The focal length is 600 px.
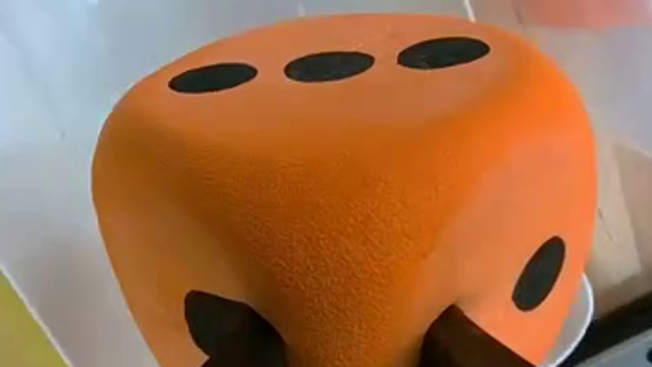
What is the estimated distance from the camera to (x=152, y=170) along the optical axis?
9.7cm

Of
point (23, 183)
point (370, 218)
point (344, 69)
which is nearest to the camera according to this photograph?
point (370, 218)

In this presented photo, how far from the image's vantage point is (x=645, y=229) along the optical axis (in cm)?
26.8

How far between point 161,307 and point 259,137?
0.043 metres

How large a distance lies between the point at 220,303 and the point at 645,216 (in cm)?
23.1

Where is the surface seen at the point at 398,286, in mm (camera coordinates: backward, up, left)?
(-84, -15, -10)

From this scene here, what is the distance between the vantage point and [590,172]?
0.115 metres

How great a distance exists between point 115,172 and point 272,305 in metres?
0.041

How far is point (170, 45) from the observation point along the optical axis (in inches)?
8.19

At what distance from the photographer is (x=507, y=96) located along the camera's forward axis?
9.8cm

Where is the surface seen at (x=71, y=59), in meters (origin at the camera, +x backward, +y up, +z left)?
(-0.203, 0.041, 0.086)

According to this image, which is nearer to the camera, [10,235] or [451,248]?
[451,248]

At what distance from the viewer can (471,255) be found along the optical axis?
9.3 cm

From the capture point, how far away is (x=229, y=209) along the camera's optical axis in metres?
0.087

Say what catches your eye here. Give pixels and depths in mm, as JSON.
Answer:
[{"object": "soft foam", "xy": [350, 366], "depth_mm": 86}, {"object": "large orange black-dotted die", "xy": [342, 165], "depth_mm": 85}]

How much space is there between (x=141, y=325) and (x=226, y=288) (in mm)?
43

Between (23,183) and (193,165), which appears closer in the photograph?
(193,165)

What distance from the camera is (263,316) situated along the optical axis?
0.090 metres
